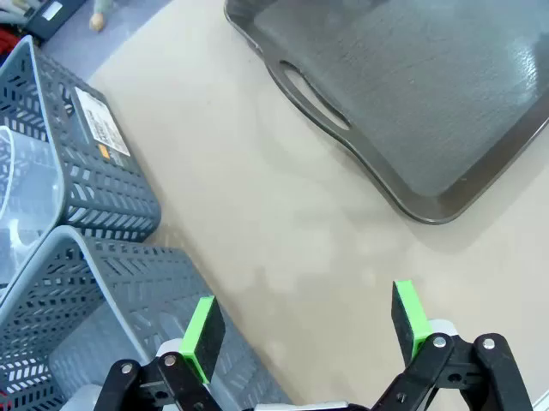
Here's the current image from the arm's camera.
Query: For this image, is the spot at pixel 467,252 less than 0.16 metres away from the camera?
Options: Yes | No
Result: No
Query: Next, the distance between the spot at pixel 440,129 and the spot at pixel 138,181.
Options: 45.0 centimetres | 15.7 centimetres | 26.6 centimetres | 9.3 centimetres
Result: 26.6 centimetres
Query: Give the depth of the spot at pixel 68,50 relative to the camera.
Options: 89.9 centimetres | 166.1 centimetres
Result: 166.1 centimetres
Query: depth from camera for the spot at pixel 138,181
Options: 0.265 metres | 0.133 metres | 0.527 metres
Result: 0.265 metres
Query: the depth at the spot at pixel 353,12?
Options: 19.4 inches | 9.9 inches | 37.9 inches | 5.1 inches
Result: 9.9 inches
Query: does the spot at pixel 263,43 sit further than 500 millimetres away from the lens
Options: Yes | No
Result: No
